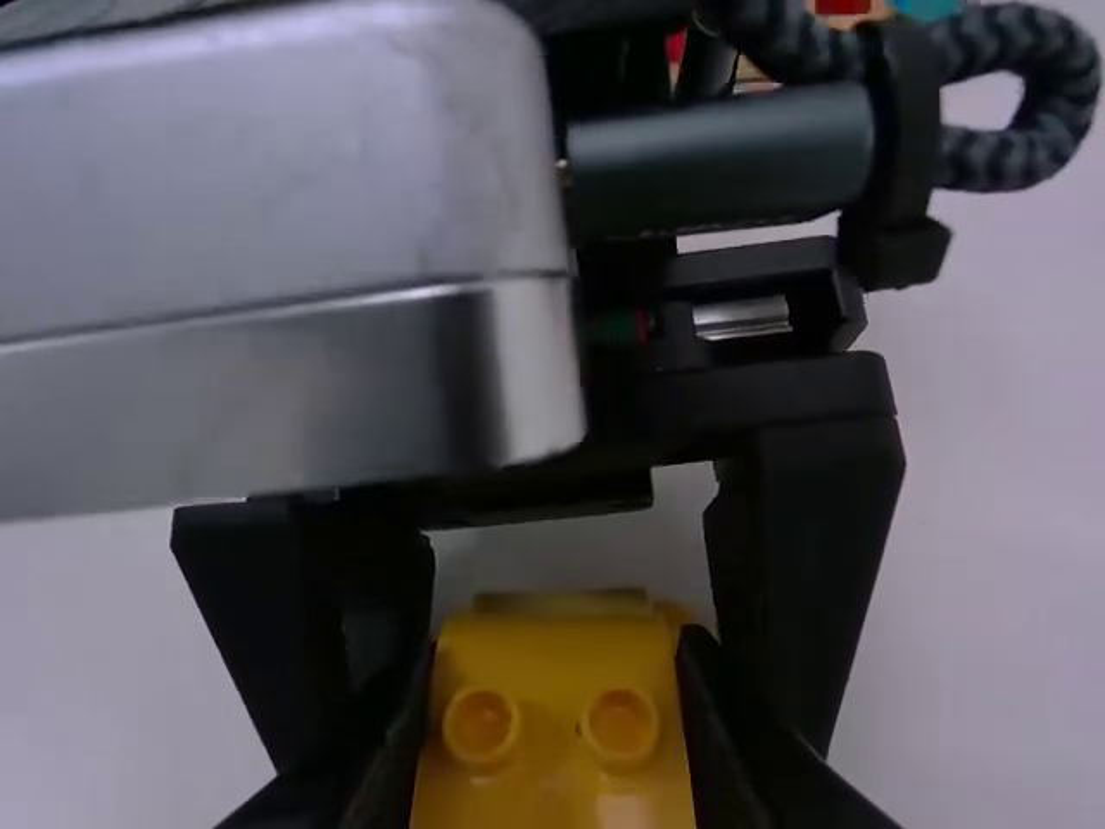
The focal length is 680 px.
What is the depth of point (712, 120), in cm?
6.1
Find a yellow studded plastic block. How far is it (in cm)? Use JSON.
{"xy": [593, 698], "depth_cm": 7.2}
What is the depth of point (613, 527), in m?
0.165
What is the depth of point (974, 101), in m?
0.289
